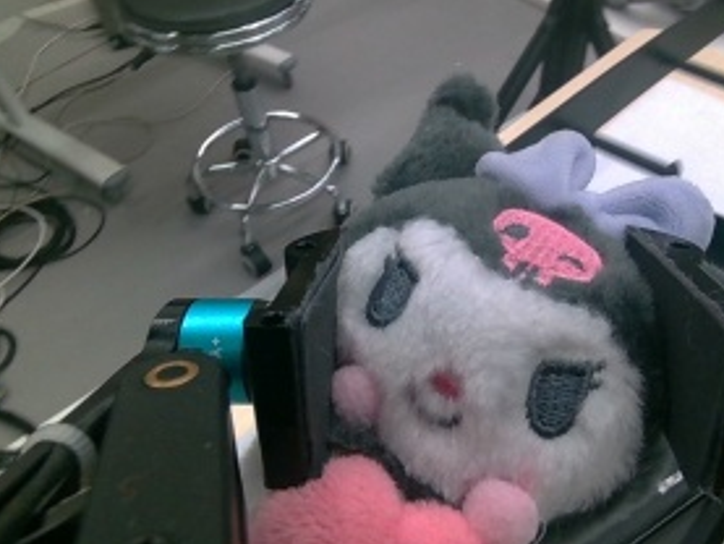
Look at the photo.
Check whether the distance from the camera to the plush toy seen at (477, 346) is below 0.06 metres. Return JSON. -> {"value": false}
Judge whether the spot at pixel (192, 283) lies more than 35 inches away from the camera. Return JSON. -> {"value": true}
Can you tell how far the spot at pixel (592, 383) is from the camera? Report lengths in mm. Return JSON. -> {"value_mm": 84}
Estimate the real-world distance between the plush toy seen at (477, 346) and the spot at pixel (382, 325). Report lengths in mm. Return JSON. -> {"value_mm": 16}
